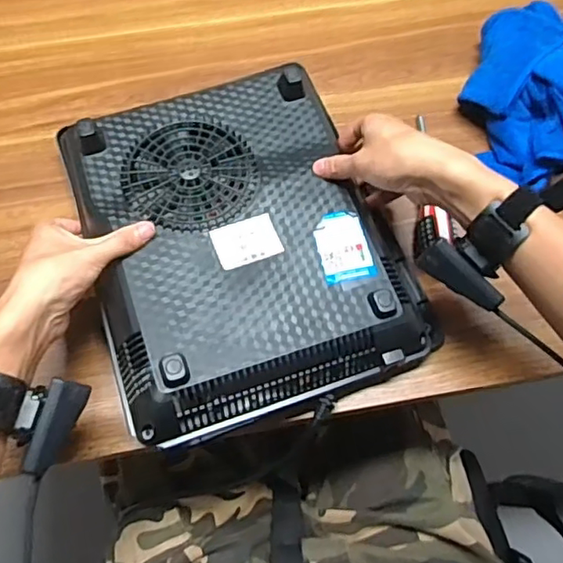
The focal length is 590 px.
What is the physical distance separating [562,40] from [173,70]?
41.5cm

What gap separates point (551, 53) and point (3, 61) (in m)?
0.597

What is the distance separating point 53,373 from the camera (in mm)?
539

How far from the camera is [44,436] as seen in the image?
430mm

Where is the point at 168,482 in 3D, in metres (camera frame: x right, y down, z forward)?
(-0.129, 0.230, 0.680)

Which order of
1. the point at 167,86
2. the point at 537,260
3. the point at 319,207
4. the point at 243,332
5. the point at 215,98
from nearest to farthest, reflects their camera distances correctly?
the point at 537,260
the point at 243,332
the point at 319,207
the point at 215,98
the point at 167,86

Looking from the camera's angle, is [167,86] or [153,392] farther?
[167,86]

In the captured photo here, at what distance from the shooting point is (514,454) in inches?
37.73

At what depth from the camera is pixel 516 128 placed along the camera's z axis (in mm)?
606

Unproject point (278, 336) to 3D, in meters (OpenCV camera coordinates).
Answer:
(-0.003, 0.044, 0.480)

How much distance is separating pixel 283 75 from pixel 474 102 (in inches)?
8.02

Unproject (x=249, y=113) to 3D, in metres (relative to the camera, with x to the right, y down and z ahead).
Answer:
(-0.032, -0.168, 0.584)

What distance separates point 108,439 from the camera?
1.720ft

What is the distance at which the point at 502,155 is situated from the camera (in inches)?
23.87

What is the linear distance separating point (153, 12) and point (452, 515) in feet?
2.162

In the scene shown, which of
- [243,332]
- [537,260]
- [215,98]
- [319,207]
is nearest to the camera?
[537,260]

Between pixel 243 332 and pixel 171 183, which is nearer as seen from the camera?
pixel 243 332

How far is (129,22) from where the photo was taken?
2.245 feet

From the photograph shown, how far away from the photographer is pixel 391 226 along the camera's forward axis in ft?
1.954

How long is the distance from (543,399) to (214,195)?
0.657 meters

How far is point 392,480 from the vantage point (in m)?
0.687

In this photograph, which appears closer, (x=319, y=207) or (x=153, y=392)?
(x=153, y=392)

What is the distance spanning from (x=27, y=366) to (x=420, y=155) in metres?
0.332
